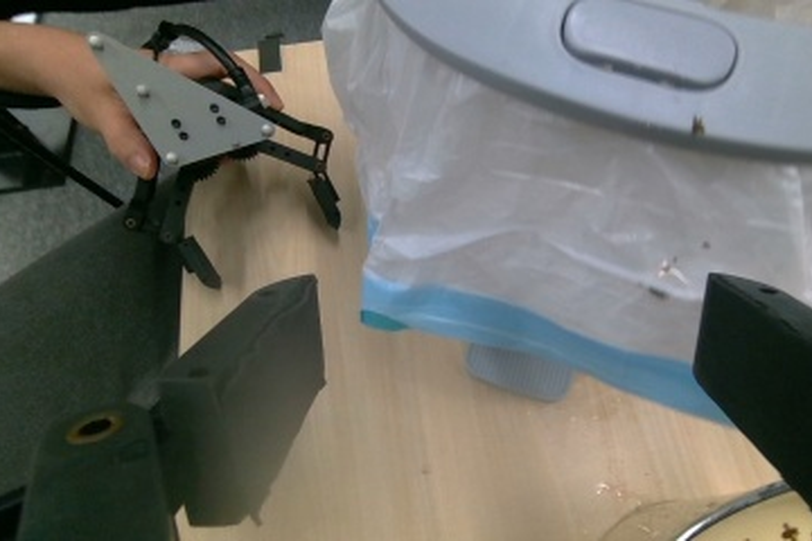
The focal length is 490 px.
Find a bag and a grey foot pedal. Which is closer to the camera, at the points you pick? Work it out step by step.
Bag: at (598, 204), depth ≈ 13.6 cm
Grey foot pedal: at (519, 373), depth ≈ 30.1 cm
Depths: 13.6 < 30.1
Closer: bag
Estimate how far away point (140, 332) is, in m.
0.397
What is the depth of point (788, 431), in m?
0.074
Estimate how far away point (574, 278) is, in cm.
15.1
